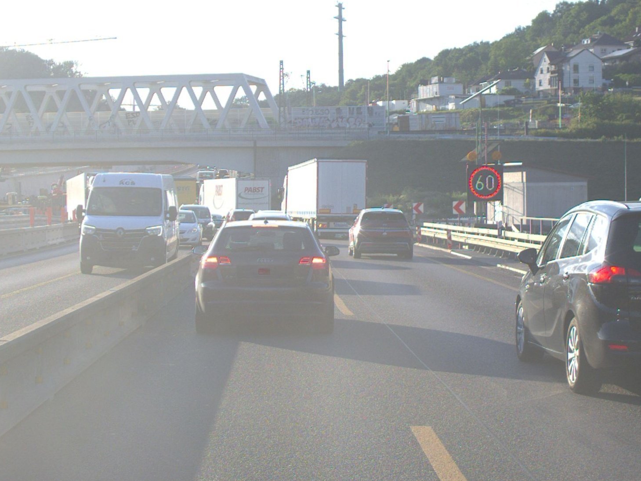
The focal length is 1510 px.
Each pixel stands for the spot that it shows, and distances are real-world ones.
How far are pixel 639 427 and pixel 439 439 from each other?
1664 millimetres

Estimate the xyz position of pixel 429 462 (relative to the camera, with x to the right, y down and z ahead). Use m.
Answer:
(0.67, 1.36, 9.30)

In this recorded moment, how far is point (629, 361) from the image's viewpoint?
11374 mm

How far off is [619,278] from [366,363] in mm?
4416

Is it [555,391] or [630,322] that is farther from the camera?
[555,391]

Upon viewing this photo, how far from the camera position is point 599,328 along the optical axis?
12.6m

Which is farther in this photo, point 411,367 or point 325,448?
point 411,367

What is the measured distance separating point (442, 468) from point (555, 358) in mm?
5782

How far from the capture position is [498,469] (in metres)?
9.07

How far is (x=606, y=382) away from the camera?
1179 cm

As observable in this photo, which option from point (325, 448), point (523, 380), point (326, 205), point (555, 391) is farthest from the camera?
point (326, 205)

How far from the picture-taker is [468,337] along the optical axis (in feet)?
61.4

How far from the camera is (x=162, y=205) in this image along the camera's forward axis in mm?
38261

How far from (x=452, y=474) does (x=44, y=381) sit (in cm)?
386

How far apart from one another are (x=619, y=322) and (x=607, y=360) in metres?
0.37

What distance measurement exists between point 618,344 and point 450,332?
777 centimetres

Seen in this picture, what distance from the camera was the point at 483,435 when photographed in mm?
10585

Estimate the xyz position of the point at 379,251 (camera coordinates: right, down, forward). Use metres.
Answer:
(1.85, 0.36, 47.29)

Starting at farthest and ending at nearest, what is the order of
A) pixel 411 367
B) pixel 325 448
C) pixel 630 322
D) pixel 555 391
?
pixel 411 367 → pixel 555 391 → pixel 630 322 → pixel 325 448

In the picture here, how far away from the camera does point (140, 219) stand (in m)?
36.3

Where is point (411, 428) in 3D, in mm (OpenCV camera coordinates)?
(652, 1337, 10836)

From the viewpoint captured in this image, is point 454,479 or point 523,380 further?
point 523,380

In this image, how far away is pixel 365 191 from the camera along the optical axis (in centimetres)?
7419
